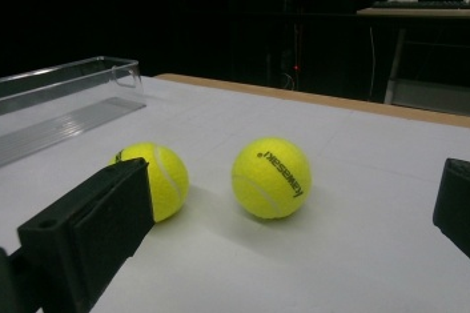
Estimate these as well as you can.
Query: How broad is the tennis ball located at x=272, y=176 in m? Round it. Just the number.
Result: 0.06
Query: Estimate the distance from the camera to the tennis ball located at x=272, y=176. In m, please. Round it. Just the number.
Result: 0.21
